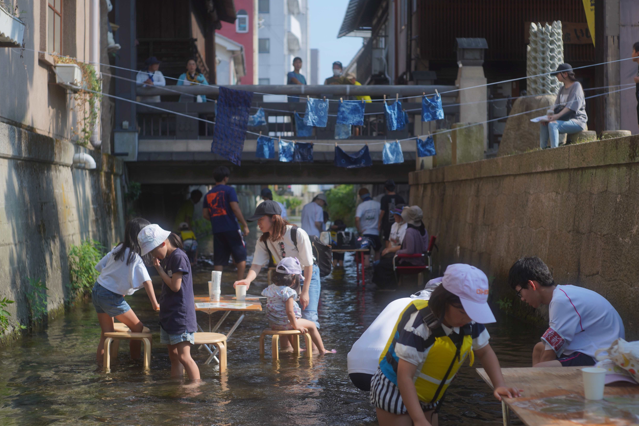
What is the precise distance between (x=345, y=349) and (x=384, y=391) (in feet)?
12.6

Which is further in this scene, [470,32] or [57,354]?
[470,32]

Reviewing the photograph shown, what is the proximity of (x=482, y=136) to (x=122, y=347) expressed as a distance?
25.2ft

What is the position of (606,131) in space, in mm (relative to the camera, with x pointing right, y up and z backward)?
(2985, 849, -7069)

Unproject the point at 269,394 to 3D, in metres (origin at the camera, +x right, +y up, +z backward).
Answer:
(-0.41, -1.47, -5.51)

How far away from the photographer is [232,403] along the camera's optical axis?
5226mm

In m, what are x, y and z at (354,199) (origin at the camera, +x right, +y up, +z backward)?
(1.58, 0.63, -30.49)

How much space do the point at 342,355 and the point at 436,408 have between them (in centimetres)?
337

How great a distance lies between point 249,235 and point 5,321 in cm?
2173

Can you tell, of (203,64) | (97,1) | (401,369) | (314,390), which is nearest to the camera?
(401,369)

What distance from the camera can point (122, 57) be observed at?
1535 cm

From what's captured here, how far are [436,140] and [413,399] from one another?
10.8 meters

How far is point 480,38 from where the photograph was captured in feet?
56.4

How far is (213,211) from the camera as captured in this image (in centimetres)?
1011

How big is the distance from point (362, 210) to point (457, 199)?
7.27 ft

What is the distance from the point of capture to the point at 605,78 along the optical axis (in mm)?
11996

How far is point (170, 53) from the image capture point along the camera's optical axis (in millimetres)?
21011

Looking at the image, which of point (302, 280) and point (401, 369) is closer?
point (401, 369)

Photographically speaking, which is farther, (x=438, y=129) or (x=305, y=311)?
(x=438, y=129)

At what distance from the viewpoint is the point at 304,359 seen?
267 inches

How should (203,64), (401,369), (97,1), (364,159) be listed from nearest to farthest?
(401,369) < (97,1) < (364,159) < (203,64)

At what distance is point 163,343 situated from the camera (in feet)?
19.0

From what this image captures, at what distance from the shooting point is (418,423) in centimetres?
313
